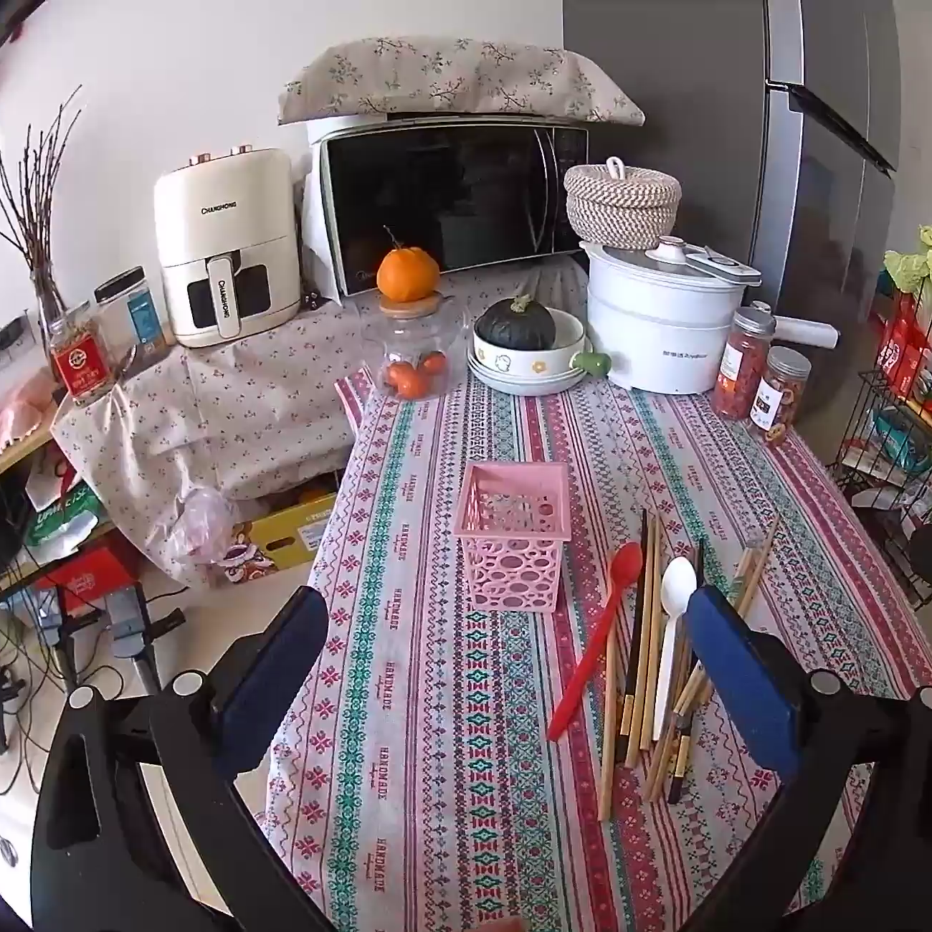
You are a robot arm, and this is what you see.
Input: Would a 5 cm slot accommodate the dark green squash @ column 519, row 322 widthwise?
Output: no
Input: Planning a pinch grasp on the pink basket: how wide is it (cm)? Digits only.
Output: 7.3
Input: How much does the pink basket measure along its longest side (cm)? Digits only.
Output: 11.7
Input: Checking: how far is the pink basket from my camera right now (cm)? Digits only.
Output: 36.9
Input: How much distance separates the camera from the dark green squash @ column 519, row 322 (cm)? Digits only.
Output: 53.8
